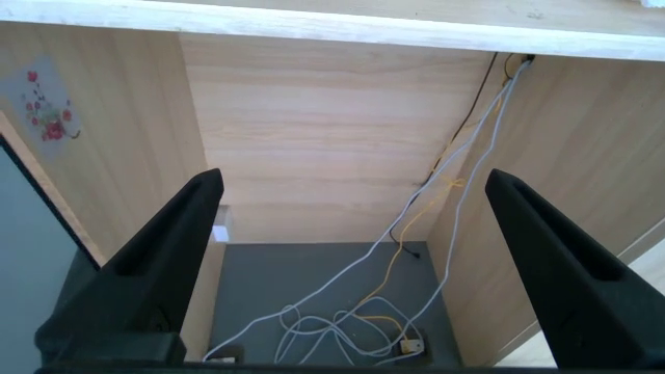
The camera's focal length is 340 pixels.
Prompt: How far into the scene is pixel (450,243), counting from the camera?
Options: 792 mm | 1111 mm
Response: 1111 mm

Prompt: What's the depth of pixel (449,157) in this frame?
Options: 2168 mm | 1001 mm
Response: 1001 mm

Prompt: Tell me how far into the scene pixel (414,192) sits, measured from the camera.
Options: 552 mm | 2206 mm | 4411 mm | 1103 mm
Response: 1103 mm

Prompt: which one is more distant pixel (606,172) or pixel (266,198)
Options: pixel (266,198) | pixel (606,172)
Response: pixel (266,198)

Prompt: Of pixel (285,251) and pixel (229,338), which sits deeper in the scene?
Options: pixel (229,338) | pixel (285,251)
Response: pixel (285,251)

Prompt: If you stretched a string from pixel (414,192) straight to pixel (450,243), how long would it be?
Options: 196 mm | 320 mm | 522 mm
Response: 196 mm

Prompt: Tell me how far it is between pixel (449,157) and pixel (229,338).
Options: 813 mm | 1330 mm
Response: 813 mm

